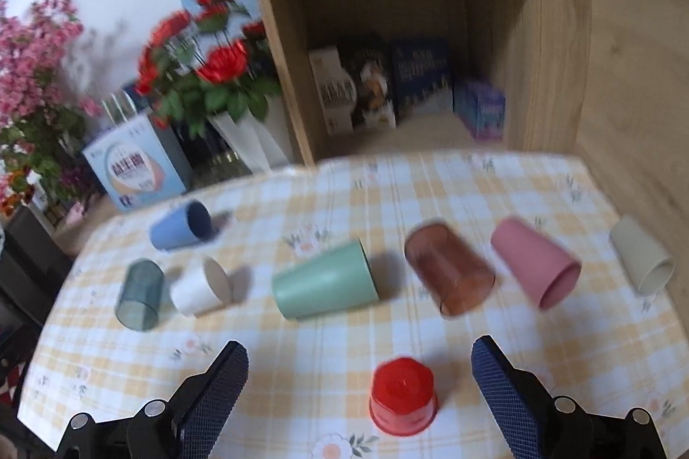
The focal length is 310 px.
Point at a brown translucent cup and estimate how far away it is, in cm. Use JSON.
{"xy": [455, 276], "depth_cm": 28.1}
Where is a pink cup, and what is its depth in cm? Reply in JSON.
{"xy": [546, 271], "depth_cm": 27.0}
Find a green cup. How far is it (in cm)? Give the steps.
Position in the image: (335, 280)
Edges: (275, 300), (369, 269)
Size in pixels = √((369 - 275)² + (300 - 269)²) = 99 px
True size ≈ 10.6 cm
Depth = focal length · true size / size in pixels = 310 · 10.6 / 99 = 33.2 cm
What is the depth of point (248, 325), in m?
0.36
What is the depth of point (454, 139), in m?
0.63
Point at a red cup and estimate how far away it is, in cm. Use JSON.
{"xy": [404, 402], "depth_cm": 20.8}
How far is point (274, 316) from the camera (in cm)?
36.0
